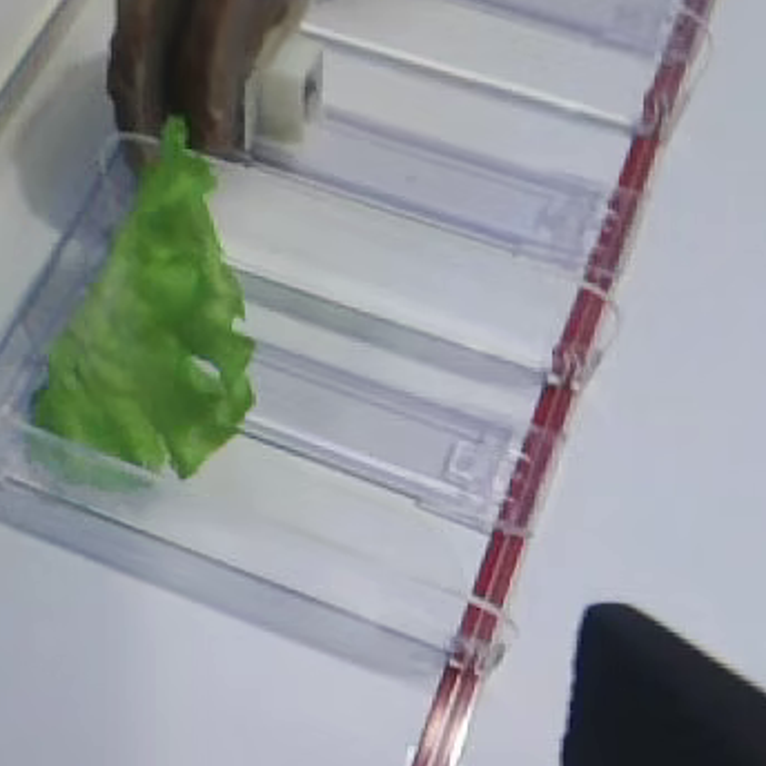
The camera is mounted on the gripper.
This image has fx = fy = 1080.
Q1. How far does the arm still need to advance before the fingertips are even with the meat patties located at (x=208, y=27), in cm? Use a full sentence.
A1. In the gripper's forward direction, the gap from the tips to the meat patties located at (x=208, y=27) measures 24.6 cm.

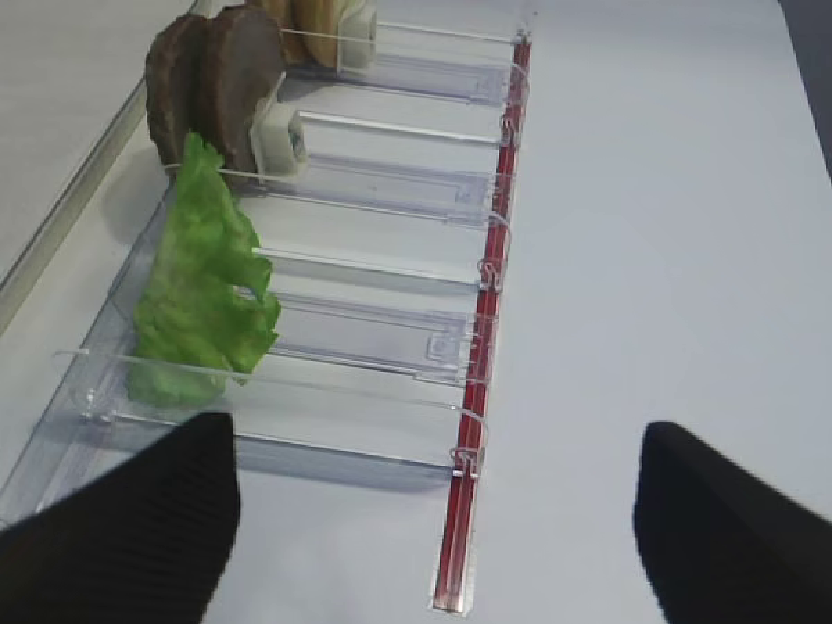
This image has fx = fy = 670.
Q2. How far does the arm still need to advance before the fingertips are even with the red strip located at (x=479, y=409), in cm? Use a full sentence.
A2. In the gripper's forward direction, the gap from the tips to the red strip located at (x=479, y=409) measures 17.2 cm.

